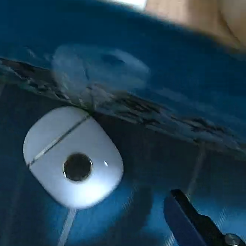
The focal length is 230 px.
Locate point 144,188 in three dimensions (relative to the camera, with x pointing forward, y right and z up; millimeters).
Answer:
(117, 12, -34)

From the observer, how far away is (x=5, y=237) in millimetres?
102

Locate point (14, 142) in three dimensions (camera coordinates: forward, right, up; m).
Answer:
(0.108, -0.055, -0.010)

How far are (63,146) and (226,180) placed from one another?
0.10 meters

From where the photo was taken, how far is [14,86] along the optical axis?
11.0cm

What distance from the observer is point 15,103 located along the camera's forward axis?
0.11 meters

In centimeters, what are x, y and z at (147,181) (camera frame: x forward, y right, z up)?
(11.8, 1.3, -3.0)

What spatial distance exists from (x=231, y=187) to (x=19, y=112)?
0.424ft

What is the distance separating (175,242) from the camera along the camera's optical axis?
0.389 ft

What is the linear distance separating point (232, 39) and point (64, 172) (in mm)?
133

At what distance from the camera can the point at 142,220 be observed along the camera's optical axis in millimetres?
116

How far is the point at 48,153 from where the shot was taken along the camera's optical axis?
103 millimetres

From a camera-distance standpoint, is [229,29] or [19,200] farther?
[229,29]

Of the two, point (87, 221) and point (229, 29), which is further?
point (229, 29)

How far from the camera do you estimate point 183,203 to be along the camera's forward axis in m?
0.10

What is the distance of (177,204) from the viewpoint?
100 millimetres

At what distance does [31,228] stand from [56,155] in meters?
0.04

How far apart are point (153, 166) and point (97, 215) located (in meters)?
0.04

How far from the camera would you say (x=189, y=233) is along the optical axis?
0.09m

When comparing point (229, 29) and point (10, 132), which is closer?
point (10, 132)
